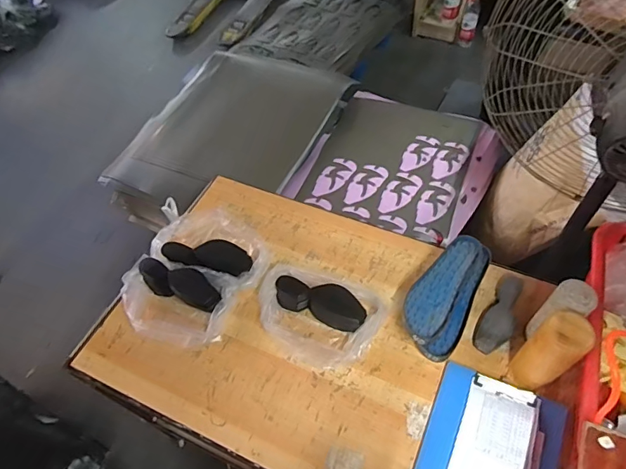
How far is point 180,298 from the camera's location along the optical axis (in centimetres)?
100.9

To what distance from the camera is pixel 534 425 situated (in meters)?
0.82

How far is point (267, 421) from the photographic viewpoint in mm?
875

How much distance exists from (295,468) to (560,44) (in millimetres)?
2018

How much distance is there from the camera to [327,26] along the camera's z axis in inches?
103.29

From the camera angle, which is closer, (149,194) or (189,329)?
(189,329)

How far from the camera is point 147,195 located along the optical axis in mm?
1627

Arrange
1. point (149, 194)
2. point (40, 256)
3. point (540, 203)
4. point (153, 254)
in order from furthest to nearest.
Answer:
point (40, 256)
point (149, 194)
point (540, 203)
point (153, 254)

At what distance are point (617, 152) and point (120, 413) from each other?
1692 mm

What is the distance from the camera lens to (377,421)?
0.86m

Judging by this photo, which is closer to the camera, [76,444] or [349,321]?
[349,321]

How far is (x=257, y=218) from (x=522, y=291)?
0.66 metres

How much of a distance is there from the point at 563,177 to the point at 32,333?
2.00 meters

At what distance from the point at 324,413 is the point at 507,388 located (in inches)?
14.09

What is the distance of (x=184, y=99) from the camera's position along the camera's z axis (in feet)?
6.35

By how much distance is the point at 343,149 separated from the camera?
1857 millimetres

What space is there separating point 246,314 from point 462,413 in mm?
498

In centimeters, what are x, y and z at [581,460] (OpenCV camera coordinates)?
(37.5, 31.5, 61.7)

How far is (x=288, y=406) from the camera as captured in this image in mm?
889

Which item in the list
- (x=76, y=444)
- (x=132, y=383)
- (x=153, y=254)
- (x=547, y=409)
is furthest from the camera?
(x=76, y=444)

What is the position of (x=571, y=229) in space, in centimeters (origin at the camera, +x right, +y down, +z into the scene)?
(61.2, -1.2, 106.3)

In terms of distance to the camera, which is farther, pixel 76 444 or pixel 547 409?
pixel 76 444

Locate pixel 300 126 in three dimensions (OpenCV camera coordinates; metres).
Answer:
(-0.050, -0.426, 1.786)
